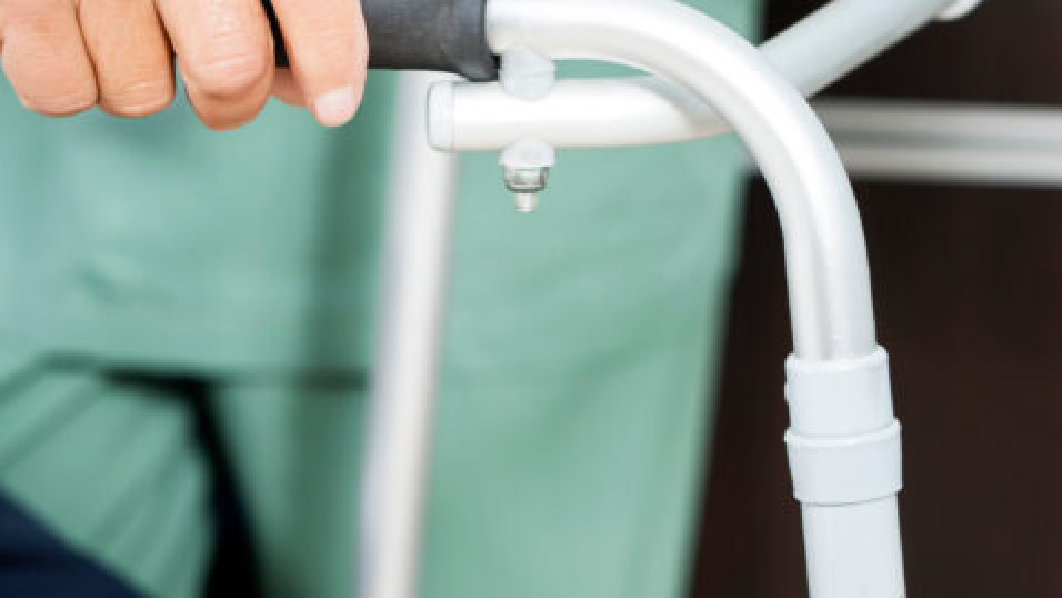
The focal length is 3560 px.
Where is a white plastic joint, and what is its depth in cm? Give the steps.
Location: (840, 432)
Endpoints: (832, 361), (854, 503)
Apparent size = sqrt((854 - 832)**2 + (503 - 361)**2) = 144 px
Actual size ~ 3.5 cm
Distance = focal length * actual size / apparent size = 3560 * 3.5 / 144 = 86.5 cm
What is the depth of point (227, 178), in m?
1.29
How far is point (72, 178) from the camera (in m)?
1.29
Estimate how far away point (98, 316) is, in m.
1.29
